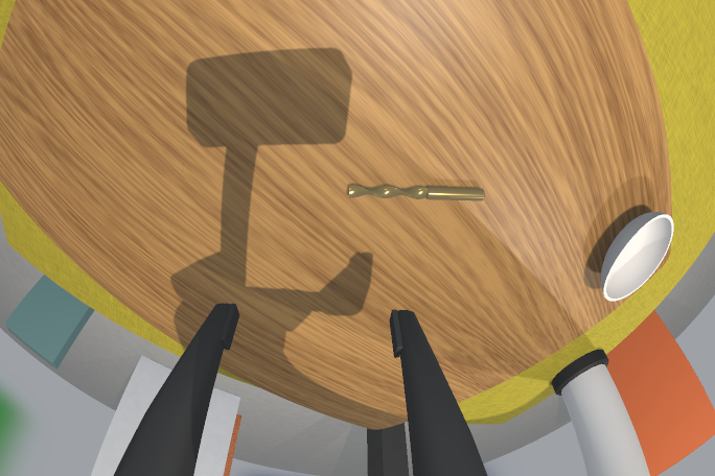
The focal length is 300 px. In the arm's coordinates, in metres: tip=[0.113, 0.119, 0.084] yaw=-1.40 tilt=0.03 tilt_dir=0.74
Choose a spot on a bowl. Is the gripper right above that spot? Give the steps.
Bowl: pixel (636, 254)
Going straight down, the gripper lands at: (322, 234)
Gap right in the image ~ 0.279 m
Gap up in the image ~ -0.021 m
Image right, in the arm's axes = (cos(yaw), sin(yaw)) = (cos(-1.40), sin(-1.40)) = (0.170, -0.985)
Image up, in the arm's axes = (-sin(yaw), cos(yaw)) = (0.985, 0.170)
Move = gap right * image right + gap up * image up = 0.279 * (0.170, -0.985) + (-0.021) * (0.985, 0.170) = (0.027, -0.278) m
Target = tip + move = (0.113, 0.119) + (0.027, -0.278) = (0.140, -0.159) m
Distance to move = sqrt(0.027**2 + (-0.278)**2) = 0.279 m
Lined up (within 0.02 m)? 0.279 >= 0.02, so no
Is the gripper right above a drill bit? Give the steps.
Drill bit: pixel (420, 192)
Going straight down, the gripper lands at: (322, 234)
Gap right in the image ~ 0.052 m
Gap up in the image ~ 0.031 m
Image right, in the arm's axes = (cos(yaw), sin(yaw)) = (cos(-1.40), sin(-1.40)) = (0.170, -0.985)
Image up, in the arm's axes = (-sin(yaw), cos(yaw)) = (0.985, 0.170)
Move = gap right * image right + gap up * image up = 0.052 * (0.170, -0.985) + 0.031 * (0.985, 0.170) = (0.039, -0.046) m
Target = tip + move = (0.113, 0.119) + (0.039, -0.046) = (0.152, 0.073) m
Distance to move = sqrt(0.039**2 + (-0.046)**2) = 0.060 m
Lined up (within 0.02 m)? 0.060 >= 0.02, so no
